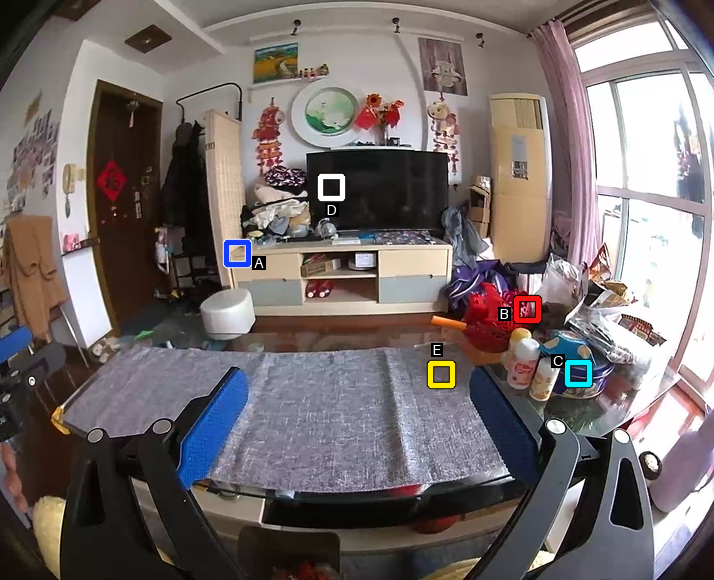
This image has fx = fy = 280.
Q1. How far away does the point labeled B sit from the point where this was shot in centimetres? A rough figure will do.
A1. 58 centimeters

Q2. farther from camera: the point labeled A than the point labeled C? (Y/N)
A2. Y

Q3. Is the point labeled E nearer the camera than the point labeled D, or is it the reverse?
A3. the point labeled E

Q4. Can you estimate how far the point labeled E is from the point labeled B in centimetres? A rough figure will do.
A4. 27 centimeters

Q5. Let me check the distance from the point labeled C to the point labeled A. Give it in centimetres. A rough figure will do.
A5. 189 centimeters

